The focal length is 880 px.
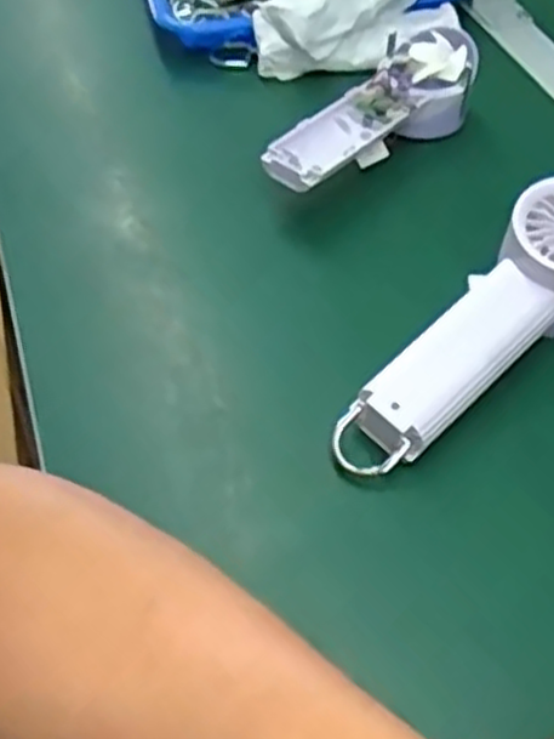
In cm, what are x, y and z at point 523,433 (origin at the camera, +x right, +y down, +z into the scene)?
(12.3, 3.2, 44.4)

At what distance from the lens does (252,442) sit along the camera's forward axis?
447 mm

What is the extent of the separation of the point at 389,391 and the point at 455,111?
0.847 ft

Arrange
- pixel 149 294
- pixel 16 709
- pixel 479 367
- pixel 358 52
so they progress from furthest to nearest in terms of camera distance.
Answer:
1. pixel 358 52
2. pixel 149 294
3. pixel 479 367
4. pixel 16 709

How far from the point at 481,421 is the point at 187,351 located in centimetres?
16.3

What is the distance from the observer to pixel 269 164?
1.736 ft

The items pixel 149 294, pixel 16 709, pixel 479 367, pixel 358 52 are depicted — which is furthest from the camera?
pixel 358 52

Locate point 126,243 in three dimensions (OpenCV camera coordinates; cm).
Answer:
(-9.4, -7.9, 54.8)

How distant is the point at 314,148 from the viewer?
1.796 ft

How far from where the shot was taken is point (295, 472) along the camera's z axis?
0.434 m

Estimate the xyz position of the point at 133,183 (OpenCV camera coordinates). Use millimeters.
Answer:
(-96, -125, 591)

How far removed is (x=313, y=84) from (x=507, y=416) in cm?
33.0

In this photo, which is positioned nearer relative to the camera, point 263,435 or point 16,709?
point 16,709

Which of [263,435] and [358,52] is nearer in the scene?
[263,435]

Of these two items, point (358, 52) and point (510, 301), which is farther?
point (358, 52)

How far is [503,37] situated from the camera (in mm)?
683

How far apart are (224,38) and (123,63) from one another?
0.083 meters

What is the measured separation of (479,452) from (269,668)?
0.194 meters

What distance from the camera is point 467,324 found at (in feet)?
1.422

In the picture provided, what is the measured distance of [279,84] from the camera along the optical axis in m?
0.651

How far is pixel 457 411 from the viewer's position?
42.8 cm

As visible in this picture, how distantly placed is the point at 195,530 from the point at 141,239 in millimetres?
210

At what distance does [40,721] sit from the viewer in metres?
0.300
